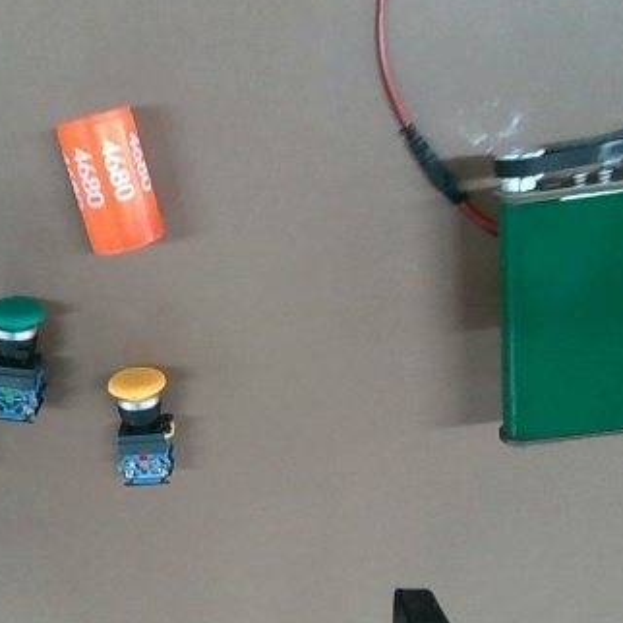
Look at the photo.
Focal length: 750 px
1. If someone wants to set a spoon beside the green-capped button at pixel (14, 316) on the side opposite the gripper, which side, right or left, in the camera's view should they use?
left
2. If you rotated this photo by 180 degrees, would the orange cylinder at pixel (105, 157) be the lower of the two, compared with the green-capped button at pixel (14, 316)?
yes
